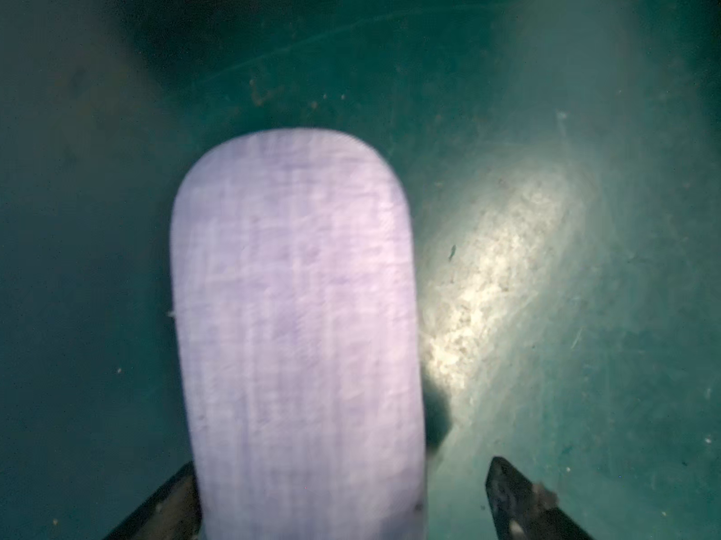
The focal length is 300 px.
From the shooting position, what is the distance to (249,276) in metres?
0.071

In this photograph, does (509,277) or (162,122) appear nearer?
(162,122)

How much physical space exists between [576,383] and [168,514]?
14.1 centimetres

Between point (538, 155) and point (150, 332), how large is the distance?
0.143m

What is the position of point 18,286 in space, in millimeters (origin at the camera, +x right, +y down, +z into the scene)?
(-110, 5, 92)

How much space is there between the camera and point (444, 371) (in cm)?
11.3

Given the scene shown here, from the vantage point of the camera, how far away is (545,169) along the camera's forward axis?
0.107 m

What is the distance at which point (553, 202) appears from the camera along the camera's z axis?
10.9 cm

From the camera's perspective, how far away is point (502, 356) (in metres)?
0.115

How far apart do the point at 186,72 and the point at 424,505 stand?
0.463 feet

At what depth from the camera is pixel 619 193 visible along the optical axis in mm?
111

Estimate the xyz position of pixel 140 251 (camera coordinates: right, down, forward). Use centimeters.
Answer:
(-7.1, -0.5, 9.5)

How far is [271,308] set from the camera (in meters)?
0.072

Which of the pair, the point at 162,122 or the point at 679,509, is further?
the point at 679,509

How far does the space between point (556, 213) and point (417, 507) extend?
0.330 ft

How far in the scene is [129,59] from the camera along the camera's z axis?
0.088 m

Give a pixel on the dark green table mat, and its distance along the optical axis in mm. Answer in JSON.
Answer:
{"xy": [58, 281], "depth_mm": 93}

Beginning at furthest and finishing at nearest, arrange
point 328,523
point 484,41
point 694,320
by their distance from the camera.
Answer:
point 694,320 → point 484,41 → point 328,523
